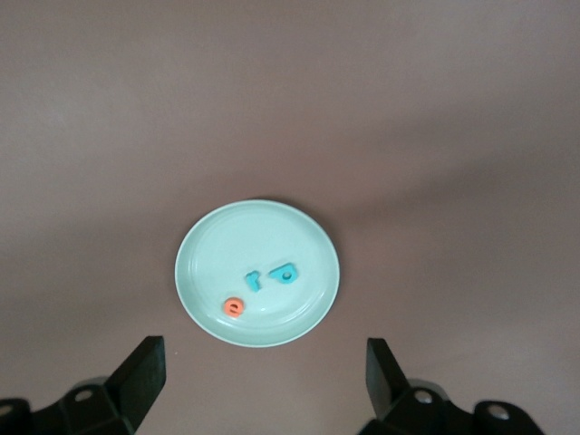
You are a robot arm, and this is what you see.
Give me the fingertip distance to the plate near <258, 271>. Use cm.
approximately 28.2 cm
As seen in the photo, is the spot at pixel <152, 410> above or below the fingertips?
below
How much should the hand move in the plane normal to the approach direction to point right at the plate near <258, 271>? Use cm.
2.9 cm to the left, 3.9 cm down
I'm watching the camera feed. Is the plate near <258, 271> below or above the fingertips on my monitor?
above
